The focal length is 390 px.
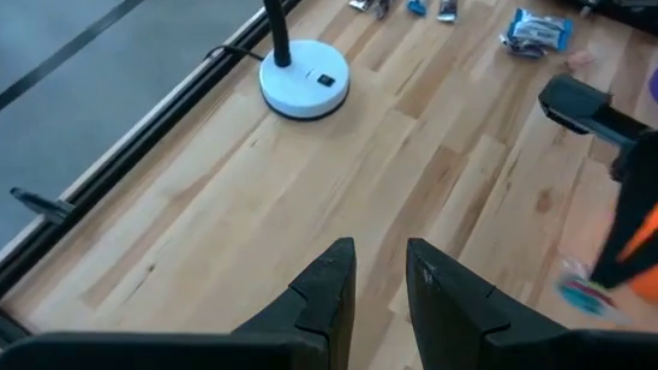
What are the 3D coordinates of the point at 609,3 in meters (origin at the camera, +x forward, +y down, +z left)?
(0.636, -0.310, -0.477)

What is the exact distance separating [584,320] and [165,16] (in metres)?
2.072

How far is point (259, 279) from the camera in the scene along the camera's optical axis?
446 mm

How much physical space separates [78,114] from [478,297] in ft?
6.273

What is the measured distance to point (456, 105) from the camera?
560 millimetres

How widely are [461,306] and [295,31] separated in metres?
0.624

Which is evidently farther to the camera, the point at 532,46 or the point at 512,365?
the point at 532,46

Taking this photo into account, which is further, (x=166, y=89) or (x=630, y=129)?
(x=166, y=89)

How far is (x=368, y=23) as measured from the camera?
2.090 ft

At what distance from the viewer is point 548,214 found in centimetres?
47.9

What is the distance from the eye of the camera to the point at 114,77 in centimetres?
173.0

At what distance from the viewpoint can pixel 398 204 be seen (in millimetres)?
487

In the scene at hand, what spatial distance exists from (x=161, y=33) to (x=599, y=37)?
1802 millimetres

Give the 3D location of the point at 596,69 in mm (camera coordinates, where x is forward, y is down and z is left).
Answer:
(592, -184, -423)

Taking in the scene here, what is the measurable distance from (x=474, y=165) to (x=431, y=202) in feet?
0.280

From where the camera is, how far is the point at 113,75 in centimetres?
173.7

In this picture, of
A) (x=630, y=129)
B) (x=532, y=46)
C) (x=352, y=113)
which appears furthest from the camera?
(x=532, y=46)

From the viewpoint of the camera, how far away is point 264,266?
0.452 m

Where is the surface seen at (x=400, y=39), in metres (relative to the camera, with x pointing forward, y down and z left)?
(0.620, -0.234, -0.115)

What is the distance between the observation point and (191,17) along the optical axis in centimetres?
190.3

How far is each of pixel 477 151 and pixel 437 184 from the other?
0.079 m

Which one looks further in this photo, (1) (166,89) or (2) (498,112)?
(1) (166,89)

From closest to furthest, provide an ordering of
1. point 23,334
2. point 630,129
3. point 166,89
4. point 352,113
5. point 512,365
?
point 512,365 < point 630,129 < point 23,334 < point 352,113 < point 166,89
